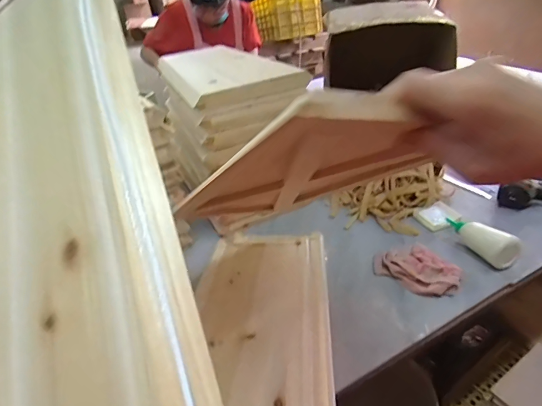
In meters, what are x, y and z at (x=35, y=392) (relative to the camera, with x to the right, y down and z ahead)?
(-0.119, 0.096, 0.195)

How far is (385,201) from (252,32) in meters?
1.073

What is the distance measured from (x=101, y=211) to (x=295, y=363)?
0.430 meters

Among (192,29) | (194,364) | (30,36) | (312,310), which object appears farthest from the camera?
(192,29)

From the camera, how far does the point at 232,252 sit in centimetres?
75.2

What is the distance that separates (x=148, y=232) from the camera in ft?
0.649

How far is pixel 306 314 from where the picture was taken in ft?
2.034

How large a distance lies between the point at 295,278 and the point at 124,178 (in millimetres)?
514

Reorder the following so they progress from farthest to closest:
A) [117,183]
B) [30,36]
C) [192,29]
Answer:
[192,29] > [30,36] > [117,183]

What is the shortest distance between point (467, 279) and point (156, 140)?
61.7 cm

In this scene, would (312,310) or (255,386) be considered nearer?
(255,386)

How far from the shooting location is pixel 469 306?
0.657 metres

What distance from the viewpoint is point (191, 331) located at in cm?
18.0

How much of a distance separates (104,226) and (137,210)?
19 millimetres

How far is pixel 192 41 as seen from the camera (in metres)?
1.533

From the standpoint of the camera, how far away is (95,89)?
9.20 inches

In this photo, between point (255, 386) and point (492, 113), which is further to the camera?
point (255, 386)

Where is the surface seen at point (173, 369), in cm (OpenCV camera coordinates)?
(-4.3, 7.3, 17.0)

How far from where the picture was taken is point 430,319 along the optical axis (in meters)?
0.631

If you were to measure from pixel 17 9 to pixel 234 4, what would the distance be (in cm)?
142.3

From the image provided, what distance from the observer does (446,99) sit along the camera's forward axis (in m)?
0.251

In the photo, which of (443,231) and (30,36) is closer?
(30,36)

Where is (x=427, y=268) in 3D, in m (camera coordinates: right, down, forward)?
(0.285, 0.119, 0.701)
